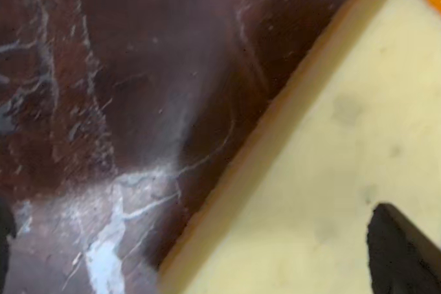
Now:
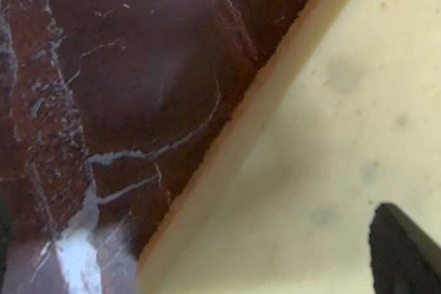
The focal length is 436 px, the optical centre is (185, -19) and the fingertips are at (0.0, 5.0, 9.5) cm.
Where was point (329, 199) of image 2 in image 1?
[332, 218]
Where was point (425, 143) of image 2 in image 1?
[415, 170]
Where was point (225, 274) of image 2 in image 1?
[239, 282]
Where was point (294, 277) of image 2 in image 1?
[300, 286]
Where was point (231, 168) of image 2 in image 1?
[246, 189]
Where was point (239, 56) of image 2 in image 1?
[252, 87]
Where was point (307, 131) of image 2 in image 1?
[315, 158]
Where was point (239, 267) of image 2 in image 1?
[251, 276]
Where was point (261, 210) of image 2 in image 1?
[272, 227]
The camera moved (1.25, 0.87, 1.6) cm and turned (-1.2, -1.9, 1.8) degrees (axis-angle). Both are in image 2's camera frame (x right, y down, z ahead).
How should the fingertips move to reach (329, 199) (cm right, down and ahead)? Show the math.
In image 1: (332, 218)
Lens distortion: small
Corrected for the turn = (332, 218) rotated by (1.2, 1.9, -1.8) degrees = (354, 204)
Shift in x = 354 − 329 = 25 px
Pixels from centre = 354 − 185 = 169 px
Depth = (focal length × move right − pixels from centre × move ahead) ÷ shift = (436 × 1.25 − 169 × 1.6) ÷ 25 = (545 − 270.4) ÷ 25 = 274.6 ÷ 25 = 11.0 cm
Right of the camera ≈ 3.6 cm
Down from the camera ≈ 5.1 cm
Offset = (right, down, depth) − fingertips = (3.6, 5.1, 11.0) − (0.0, 5.0, 9.5) = (3.6, 0.1, 1.5) cm
Between the fingers? maybe
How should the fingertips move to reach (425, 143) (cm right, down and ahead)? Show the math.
In image 1: (415, 170)
Lens distortion: small
Corrected for the turn = (415, 170) rotated by (1.2, 1.9, -1.8) degrees = (437, 155)
Shift in x = 437 − 425 = 12 px
Pixels from centre = 437 − 185 = 252 px
Depth = (focal length × move right − pixels from centre × move ahead) ÷ shift = (436 × 1.25 − 252 × 1.6) ÷ 12 = (545 − 403.2) ÷ 12 = 141.8 ÷ 12 = 11.8 cm
Right of the camera ≈ 6.5 cm
Down from the camera ≈ 4.1 cm
Offset = (right, down, depth) − fingertips = (6.5, 4.1, 11.8) − (0.0, 5.0, 9.5) = (6.5, -0.9, 2.3) cm
Between the fingers? no
